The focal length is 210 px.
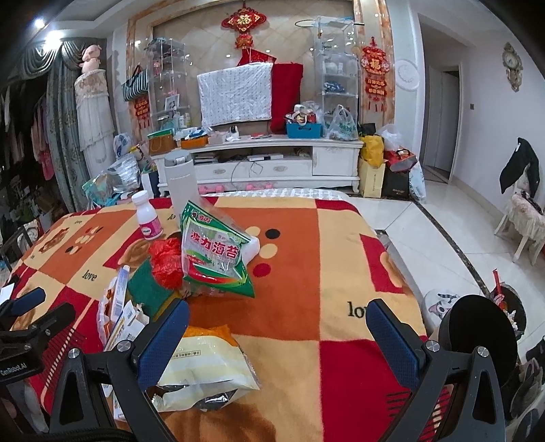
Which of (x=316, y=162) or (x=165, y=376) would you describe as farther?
(x=316, y=162)

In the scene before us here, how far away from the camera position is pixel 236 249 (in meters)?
0.296

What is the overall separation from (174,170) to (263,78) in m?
1.842

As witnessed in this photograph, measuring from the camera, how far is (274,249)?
371mm

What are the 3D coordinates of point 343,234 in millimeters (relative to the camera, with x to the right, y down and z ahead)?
(137, -14, 403)

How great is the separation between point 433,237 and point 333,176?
3.270ft

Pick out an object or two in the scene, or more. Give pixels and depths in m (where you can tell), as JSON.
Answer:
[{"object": "yellow-white snack bag", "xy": [204, 367], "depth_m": 0.160}, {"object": "TV cabinet", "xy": [272, 163], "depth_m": 1.718}, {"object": "black bin", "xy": [483, 343]}, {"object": "seaweed bag", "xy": [214, 251], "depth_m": 0.277}]

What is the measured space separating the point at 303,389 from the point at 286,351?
51 mm

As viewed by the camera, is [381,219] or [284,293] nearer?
[284,293]

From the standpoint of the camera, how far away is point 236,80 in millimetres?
1562

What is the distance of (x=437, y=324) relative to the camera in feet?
1.695

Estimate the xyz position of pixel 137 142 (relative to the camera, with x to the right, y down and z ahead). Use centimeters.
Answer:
(-160.2, -115.1, 187.1)

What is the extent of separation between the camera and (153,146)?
5.234 feet

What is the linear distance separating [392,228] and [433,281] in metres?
0.526

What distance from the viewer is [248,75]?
60.46 inches

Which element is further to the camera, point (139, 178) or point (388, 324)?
point (139, 178)

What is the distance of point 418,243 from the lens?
1170mm

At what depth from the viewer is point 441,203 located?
5.622ft
